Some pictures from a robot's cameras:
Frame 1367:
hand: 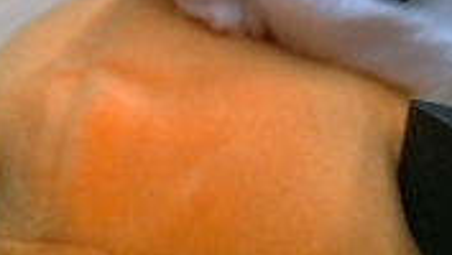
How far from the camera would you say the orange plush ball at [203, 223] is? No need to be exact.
79 millimetres
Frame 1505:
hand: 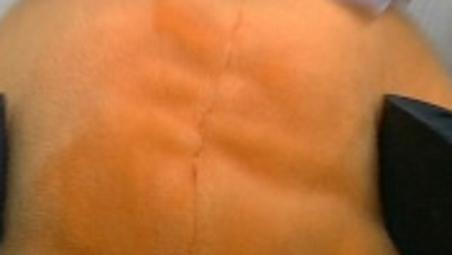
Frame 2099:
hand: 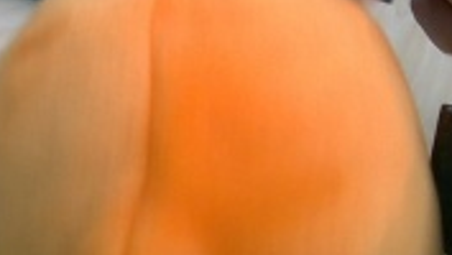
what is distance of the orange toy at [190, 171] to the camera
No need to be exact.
75 millimetres
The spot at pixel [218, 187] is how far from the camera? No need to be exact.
75 millimetres
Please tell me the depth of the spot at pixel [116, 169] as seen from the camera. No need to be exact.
75 millimetres
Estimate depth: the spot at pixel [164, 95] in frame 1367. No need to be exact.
85 millimetres
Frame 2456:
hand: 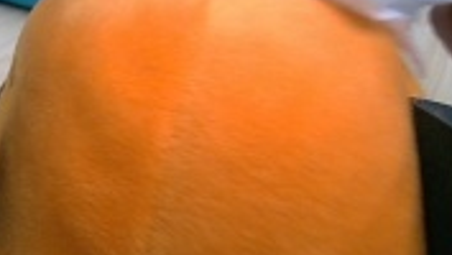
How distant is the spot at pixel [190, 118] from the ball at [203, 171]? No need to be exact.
12 millimetres
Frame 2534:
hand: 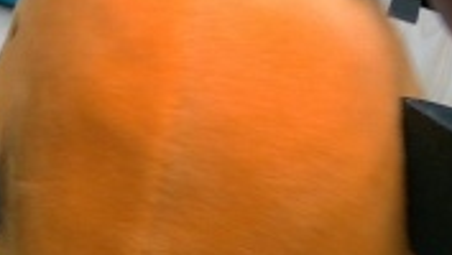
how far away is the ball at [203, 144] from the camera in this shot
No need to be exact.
80 millimetres
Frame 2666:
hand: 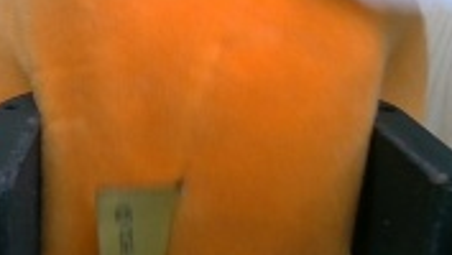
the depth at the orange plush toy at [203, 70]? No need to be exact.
90 millimetres
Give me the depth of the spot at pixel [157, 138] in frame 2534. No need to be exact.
92 millimetres
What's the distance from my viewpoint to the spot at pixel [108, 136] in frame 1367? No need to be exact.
82 millimetres
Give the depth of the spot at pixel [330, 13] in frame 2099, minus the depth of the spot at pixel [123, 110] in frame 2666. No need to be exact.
22 millimetres
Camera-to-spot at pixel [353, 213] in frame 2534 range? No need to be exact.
87 millimetres
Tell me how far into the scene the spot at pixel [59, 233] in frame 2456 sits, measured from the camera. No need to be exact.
76 millimetres
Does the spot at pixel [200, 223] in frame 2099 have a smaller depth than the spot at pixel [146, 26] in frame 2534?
yes
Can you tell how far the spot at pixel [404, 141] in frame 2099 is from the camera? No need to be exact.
88 millimetres
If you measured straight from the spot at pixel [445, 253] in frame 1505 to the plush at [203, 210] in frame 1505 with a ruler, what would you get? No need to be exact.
33 millimetres
